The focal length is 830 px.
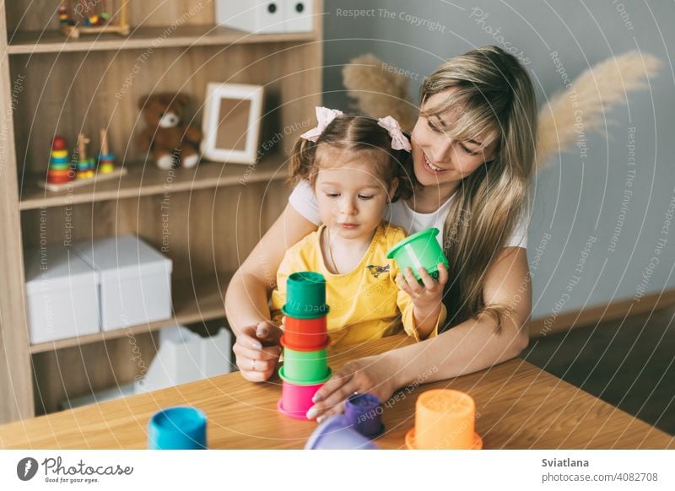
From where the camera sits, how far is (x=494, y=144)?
96 centimetres

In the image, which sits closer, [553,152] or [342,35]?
[553,152]

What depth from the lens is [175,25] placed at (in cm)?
137

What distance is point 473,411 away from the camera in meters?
0.69

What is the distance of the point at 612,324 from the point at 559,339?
0.16 m

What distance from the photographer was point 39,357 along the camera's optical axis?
59.7 inches

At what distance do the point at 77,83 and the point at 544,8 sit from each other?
0.76 meters

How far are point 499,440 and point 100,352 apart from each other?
1.01m

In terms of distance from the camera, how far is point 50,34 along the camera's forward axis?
4.24 feet

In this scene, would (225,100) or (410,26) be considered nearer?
(410,26)

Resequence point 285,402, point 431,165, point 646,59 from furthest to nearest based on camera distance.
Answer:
point 646,59, point 431,165, point 285,402

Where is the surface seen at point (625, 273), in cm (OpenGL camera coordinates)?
(43, -4, -124)

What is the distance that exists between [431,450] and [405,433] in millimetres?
38

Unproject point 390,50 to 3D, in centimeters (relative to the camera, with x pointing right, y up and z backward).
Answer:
(8, 28, -119)

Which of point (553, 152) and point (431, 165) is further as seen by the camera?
point (553, 152)

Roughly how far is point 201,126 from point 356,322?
66 cm

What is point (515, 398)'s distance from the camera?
30.9 inches

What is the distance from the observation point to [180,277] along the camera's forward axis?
62.1 inches

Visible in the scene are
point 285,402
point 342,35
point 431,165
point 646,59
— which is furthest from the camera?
point 342,35

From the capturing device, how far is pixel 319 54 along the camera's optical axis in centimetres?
144

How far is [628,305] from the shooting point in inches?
49.6

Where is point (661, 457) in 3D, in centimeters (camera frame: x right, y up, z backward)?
(31, -20, -79)

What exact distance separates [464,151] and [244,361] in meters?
0.36
